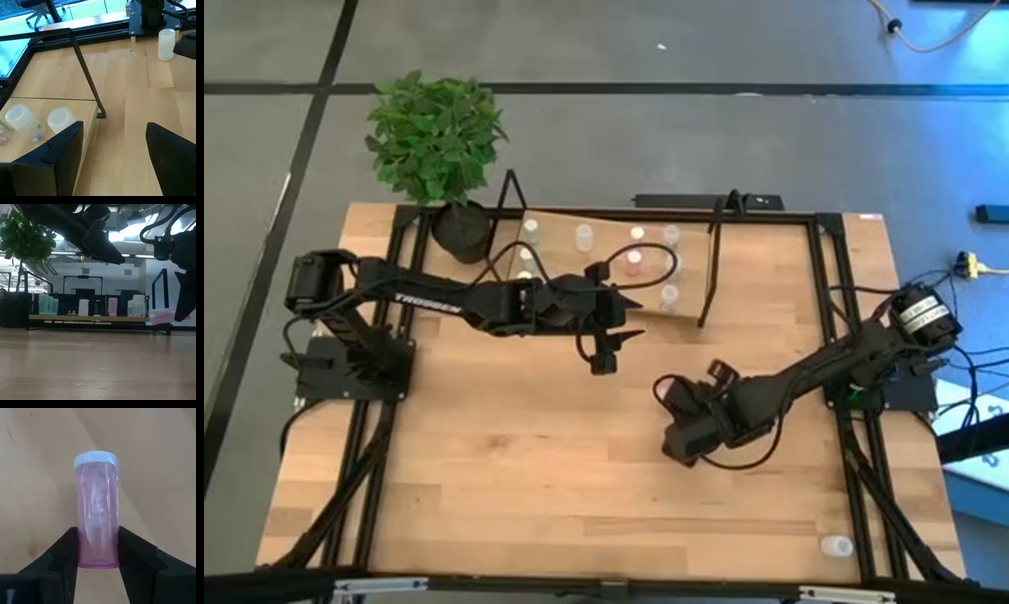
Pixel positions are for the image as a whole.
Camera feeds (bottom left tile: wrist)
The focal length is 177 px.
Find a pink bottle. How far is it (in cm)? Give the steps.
Position in the image: (97, 511)
Edge pixels: (95, 451), (100, 568)
Size in pixels = sqrt((100 - 95)**2 + (568 - 451)**2) = 117 px
True size ~ 6.2 cm
Distance from the camera = focal length * true size / size in pixels = 177 * 6.2 / 117 = 9.4 cm
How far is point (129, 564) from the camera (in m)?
0.081
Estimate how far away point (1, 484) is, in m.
0.143
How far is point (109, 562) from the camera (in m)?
0.089
